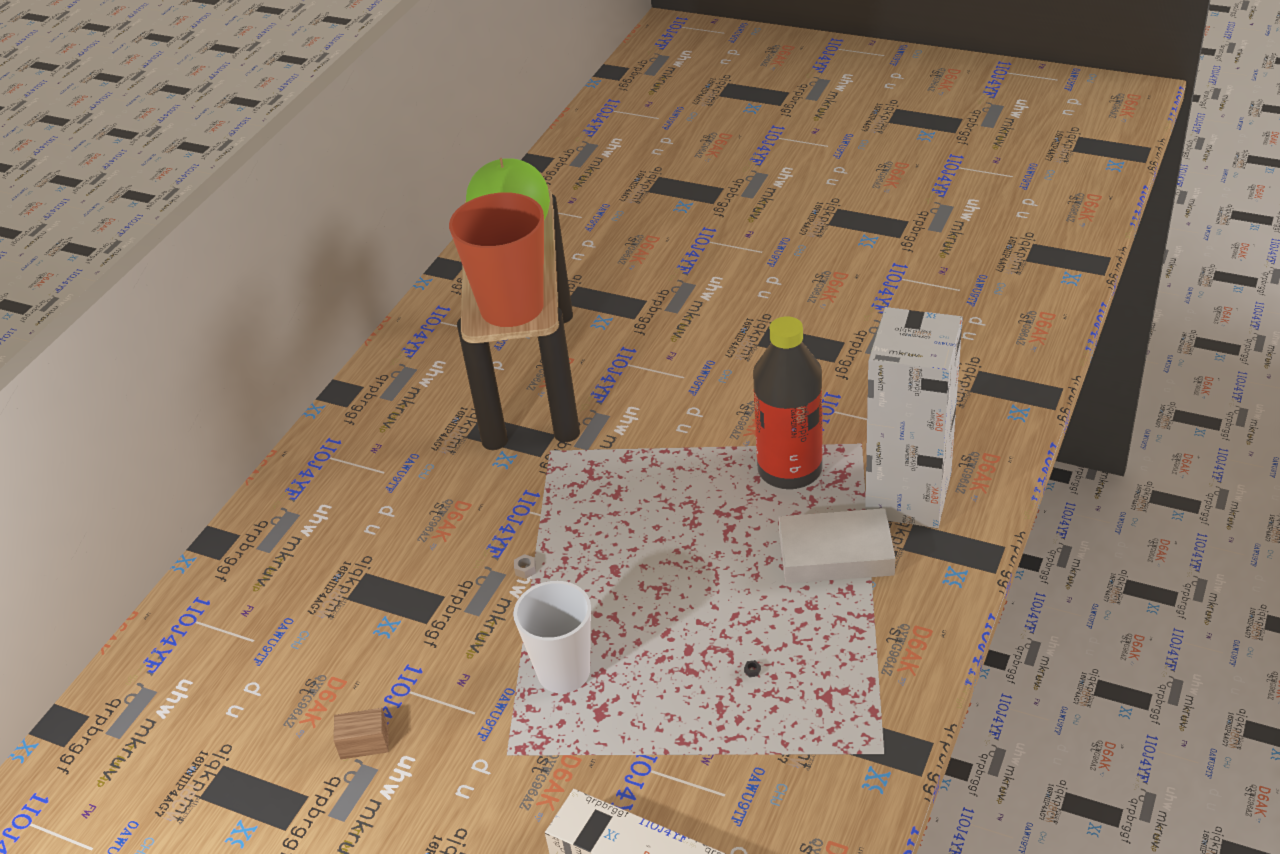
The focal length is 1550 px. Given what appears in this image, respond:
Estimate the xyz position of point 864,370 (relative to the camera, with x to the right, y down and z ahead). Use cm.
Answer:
(23.5, -5.9, 162.1)

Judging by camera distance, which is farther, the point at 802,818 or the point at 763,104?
the point at 763,104

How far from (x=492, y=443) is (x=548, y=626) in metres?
0.280

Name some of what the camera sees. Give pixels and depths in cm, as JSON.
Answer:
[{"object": "bottle", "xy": [788, 409], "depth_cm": 143.1}, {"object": "box", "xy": [912, 414], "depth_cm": 136.0}]

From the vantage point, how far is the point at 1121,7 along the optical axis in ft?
6.404

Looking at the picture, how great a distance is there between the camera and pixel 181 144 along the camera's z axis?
3.448 meters

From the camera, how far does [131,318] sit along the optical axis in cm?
136.4

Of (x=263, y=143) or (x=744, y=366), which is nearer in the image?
(x=263, y=143)

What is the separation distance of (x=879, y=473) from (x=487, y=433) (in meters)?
0.402

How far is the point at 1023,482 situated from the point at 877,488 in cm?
15.5

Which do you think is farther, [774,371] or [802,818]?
[774,371]

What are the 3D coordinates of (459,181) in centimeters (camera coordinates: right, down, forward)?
(-21.5, -29.3, 184.3)

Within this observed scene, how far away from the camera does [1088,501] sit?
242.4 centimetres

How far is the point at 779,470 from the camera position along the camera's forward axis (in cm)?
148.7

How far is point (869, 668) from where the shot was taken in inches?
52.56

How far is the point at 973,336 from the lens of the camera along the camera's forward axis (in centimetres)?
164.7

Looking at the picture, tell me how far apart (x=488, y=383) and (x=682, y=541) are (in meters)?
0.249

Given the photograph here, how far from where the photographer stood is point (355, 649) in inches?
55.12
